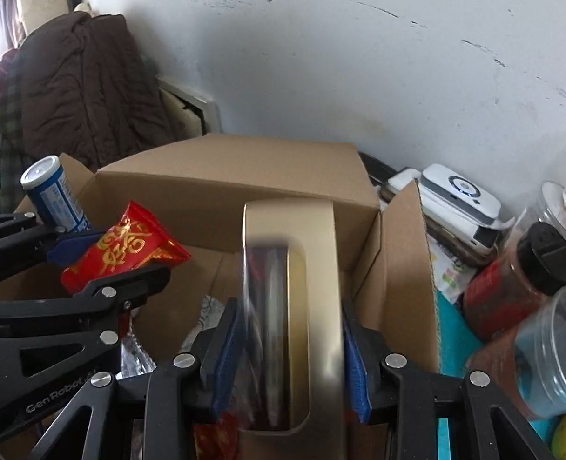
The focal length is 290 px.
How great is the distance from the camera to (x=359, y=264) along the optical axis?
219 millimetres

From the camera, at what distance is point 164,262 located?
149 millimetres

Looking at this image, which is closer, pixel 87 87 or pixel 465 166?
pixel 465 166

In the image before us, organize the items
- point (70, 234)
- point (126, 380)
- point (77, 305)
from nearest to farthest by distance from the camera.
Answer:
point (126, 380) < point (77, 305) < point (70, 234)

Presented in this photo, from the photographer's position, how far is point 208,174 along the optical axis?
0.659ft

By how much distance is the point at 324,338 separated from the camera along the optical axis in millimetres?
84

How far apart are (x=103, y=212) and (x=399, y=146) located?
0.353m

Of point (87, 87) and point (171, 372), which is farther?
point (87, 87)

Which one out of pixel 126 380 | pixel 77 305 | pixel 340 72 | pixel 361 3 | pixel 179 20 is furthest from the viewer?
pixel 179 20

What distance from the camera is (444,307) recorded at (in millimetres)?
228

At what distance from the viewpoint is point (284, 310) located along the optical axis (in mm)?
89

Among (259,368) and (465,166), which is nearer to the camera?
(259,368)

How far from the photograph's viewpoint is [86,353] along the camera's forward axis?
75mm

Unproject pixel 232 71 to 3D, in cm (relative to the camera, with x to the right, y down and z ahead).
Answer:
(-11.1, -33.6, 53.9)

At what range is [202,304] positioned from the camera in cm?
22.6

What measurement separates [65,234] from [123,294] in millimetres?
57

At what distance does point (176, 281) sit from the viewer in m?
0.239

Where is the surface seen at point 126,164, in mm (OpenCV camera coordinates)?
(-139, -58, 222)

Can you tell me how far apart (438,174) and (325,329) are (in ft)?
0.884

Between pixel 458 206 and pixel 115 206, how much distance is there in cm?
33.9

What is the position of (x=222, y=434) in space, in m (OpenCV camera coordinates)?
(-0.034, 0.111, 0.124)

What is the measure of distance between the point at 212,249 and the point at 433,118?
285 mm

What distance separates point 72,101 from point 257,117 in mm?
424
